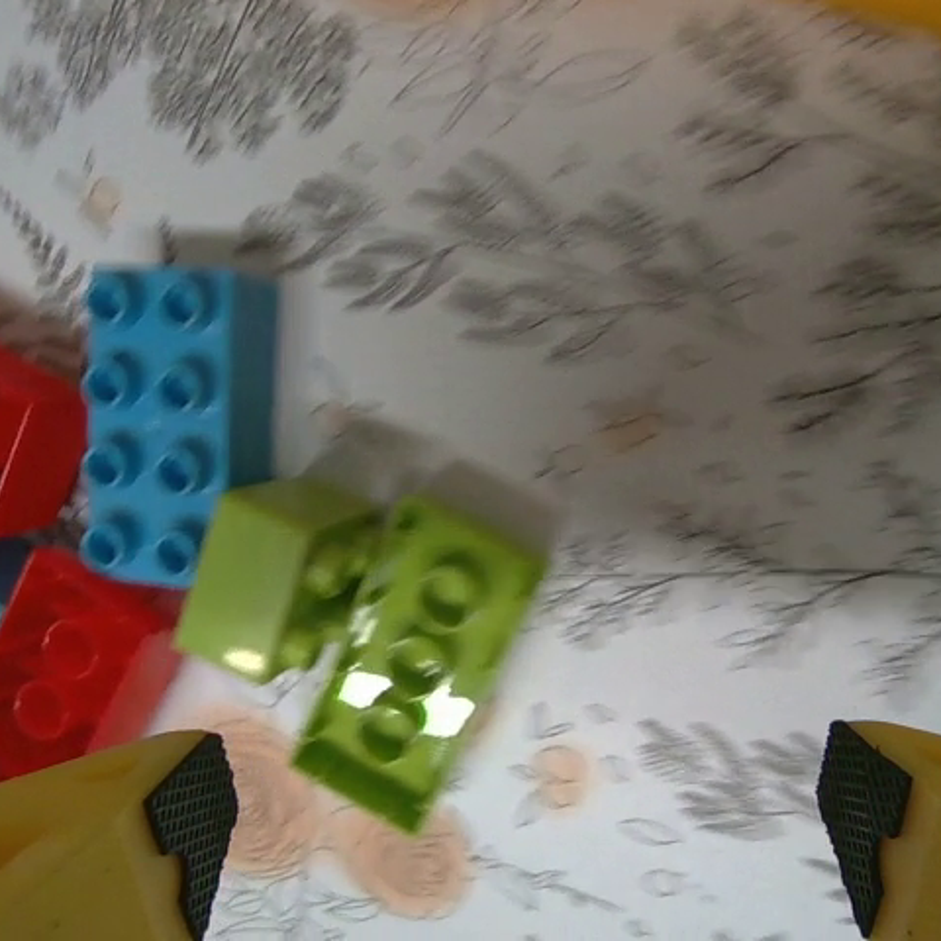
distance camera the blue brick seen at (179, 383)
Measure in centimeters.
From the viewpoint of this photo, the blue brick seen at (179, 383) is 15.0 centimeters away.

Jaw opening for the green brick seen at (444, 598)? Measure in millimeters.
In reality, the green brick seen at (444, 598) is 31 millimeters wide.

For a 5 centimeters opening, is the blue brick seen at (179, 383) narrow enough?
Yes.

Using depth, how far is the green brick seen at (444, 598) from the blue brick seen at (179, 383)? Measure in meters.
The distance separating the green brick seen at (444, 598) and the blue brick seen at (179, 383) is roughly 0.067 meters.

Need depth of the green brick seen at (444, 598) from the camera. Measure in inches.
From where the picture was taken, the green brick seen at (444, 598) is about 6.1 inches away.

